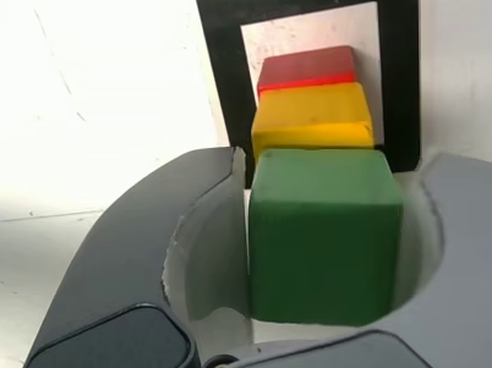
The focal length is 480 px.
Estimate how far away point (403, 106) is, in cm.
23.3
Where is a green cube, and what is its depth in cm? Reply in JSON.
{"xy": [321, 234], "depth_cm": 11.9}
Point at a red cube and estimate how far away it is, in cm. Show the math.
Location: (306, 67)
Edge pixels: (258, 78), (355, 61)
Apparent size = √((355 − 258)² + (78 − 61)²) = 98 px
Actual size ≈ 4.1 cm
Depth = focal length × actual size ÷ apparent size = 480 × 4.1 ÷ 98 = 20.1 cm
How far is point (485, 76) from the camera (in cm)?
22.0
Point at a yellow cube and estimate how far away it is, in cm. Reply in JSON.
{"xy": [313, 120], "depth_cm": 16.4}
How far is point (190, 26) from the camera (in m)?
0.225
